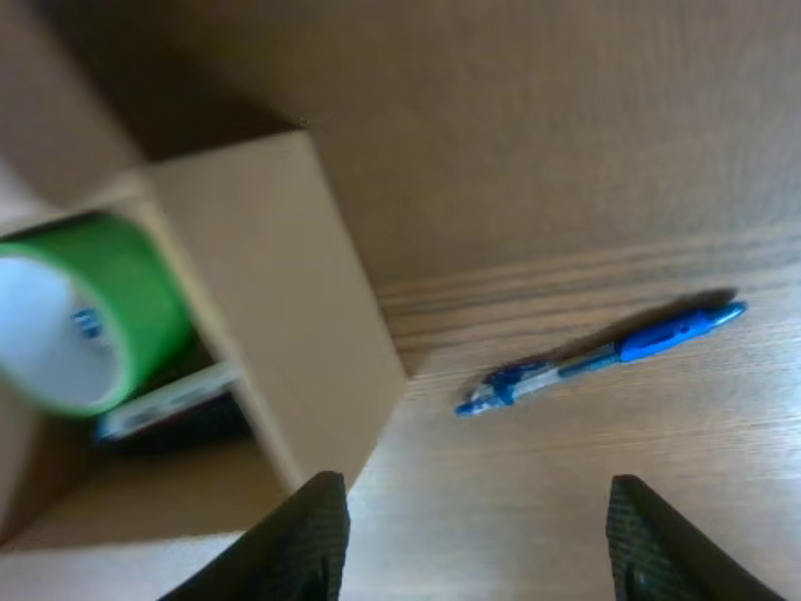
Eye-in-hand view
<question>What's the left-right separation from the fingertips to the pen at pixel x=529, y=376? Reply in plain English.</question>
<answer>2.4 centimetres to the right, approximately.</answer>
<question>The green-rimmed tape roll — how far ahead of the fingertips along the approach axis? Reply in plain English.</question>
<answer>About 14.7 centimetres along the axis.</answer>
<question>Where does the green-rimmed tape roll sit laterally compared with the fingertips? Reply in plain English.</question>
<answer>Estimate: 17.6 centimetres to the left.</answer>
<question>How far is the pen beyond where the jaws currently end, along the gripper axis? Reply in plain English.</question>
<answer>Around 15.2 centimetres to go.</answer>
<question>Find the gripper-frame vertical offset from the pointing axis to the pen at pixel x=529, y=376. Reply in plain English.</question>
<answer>You'd move 7.2 centimetres down.</answer>
